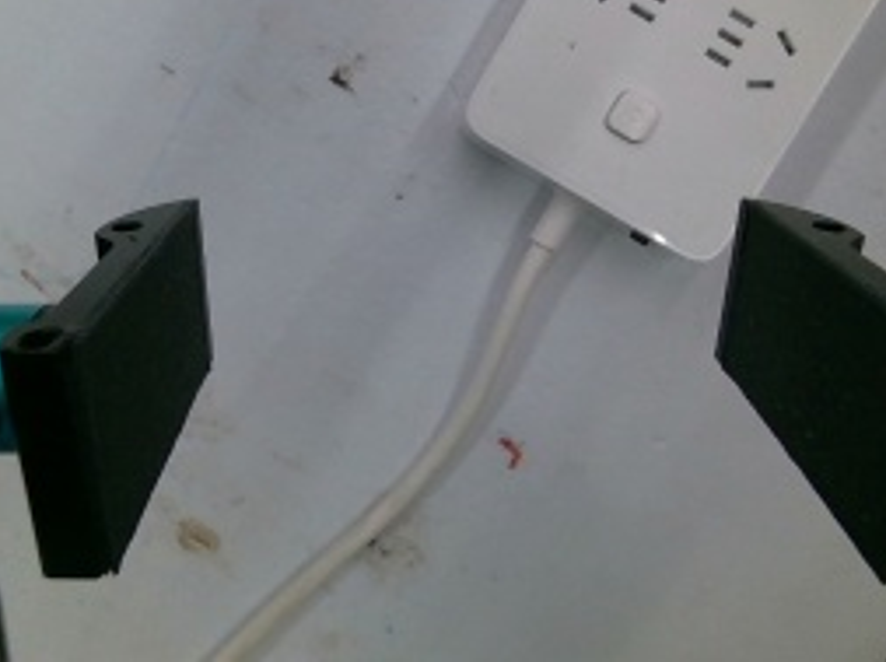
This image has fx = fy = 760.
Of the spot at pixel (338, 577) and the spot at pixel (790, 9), the spot at pixel (790, 9) is higher.
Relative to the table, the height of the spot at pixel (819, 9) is twenty-nine millimetres.
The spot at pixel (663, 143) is twenty-nine millimetres above the table.
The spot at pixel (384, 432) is zero millimetres above the table.
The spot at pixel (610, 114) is thirty-one millimetres above the table.
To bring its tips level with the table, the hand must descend one hundred thirty-six millimetres.
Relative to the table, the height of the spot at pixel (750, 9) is twenty-nine millimetres.
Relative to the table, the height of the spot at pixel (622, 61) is twenty-nine millimetres.
